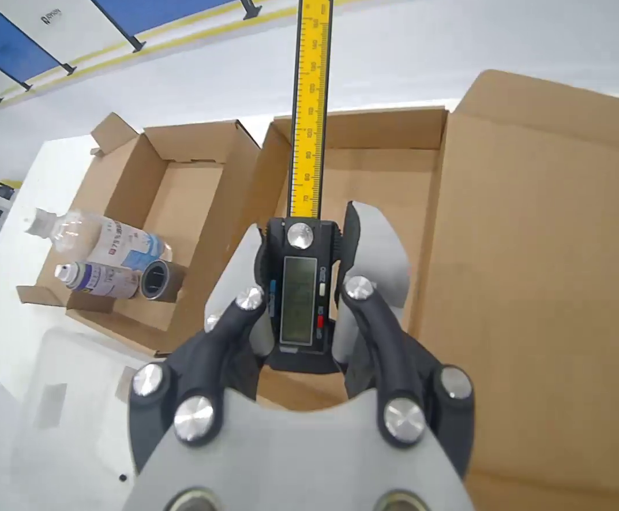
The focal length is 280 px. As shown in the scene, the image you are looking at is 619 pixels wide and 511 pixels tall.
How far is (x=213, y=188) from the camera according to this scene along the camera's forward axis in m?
0.44

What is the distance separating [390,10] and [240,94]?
3.558 ft

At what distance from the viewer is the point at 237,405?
0.06 metres

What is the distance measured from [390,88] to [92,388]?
1.66 m

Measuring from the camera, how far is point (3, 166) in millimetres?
3032

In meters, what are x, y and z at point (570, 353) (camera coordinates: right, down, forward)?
(0.205, 0.077, 0.213)

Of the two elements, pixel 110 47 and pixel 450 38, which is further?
pixel 110 47

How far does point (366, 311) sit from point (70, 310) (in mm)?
490

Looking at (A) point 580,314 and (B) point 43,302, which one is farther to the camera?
(B) point 43,302

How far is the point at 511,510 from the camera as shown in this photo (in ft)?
0.59

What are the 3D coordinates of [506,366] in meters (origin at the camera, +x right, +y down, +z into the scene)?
(0.151, 0.086, 0.214)

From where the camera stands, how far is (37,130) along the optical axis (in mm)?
2966

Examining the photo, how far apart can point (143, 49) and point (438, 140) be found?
3.48 m

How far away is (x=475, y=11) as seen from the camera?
131.6 centimetres

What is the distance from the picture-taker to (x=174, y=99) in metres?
2.05

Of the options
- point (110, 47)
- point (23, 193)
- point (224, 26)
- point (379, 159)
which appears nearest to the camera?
point (379, 159)

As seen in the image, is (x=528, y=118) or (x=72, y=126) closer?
(x=528, y=118)

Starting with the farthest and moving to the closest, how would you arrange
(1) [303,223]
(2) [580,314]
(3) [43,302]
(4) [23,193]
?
1. (4) [23,193]
2. (3) [43,302]
3. (2) [580,314]
4. (1) [303,223]

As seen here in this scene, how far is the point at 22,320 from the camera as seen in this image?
0.55 m

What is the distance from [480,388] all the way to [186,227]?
42.4 cm

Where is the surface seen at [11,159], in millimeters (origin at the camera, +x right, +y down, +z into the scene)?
(-3660, -1153, 2992)

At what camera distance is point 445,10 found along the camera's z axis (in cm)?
138.7

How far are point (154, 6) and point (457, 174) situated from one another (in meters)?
3.22
